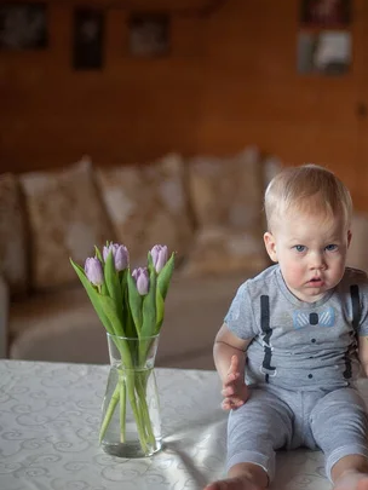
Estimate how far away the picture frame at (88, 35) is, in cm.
417.6
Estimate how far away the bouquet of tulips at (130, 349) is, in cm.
155.7
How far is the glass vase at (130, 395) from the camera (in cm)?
155.4
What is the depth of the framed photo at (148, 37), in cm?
441.6
